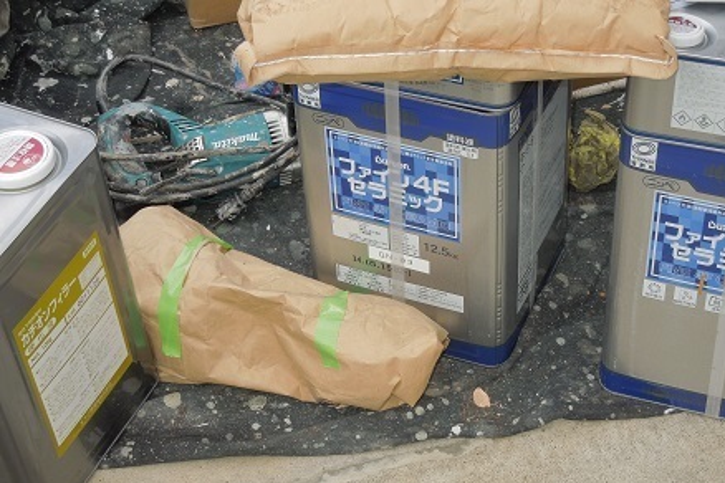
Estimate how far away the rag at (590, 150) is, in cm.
186.8
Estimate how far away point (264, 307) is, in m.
1.57
